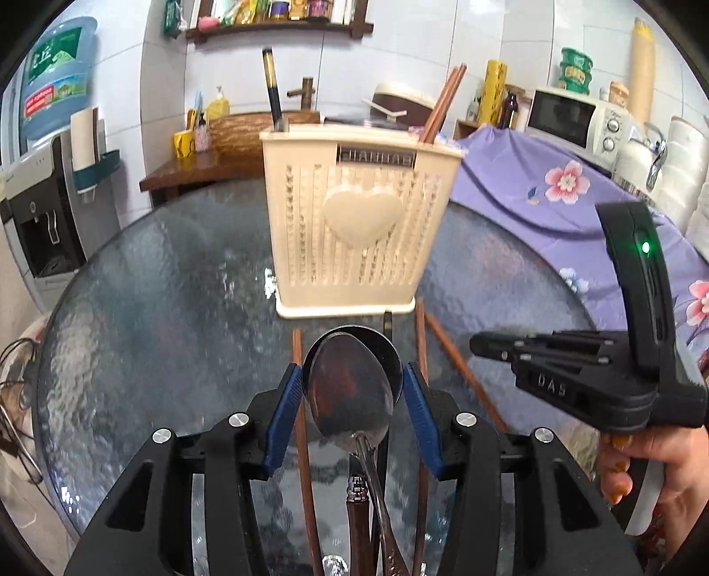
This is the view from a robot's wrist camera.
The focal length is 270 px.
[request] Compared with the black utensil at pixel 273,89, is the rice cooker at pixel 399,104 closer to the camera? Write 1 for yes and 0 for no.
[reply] 0
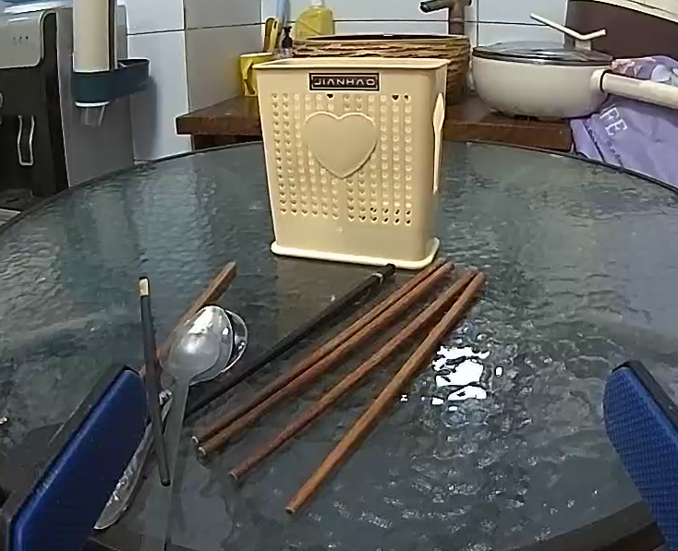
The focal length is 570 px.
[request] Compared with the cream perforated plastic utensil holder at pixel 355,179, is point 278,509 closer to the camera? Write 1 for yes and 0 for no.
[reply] 1
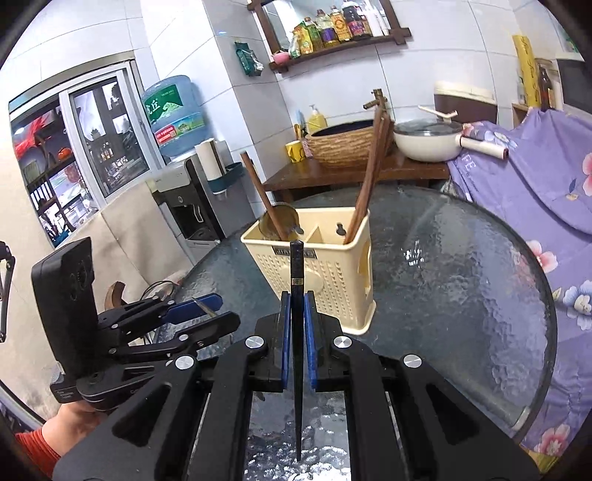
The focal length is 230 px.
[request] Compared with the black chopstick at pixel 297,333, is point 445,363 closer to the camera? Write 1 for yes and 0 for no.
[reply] 0
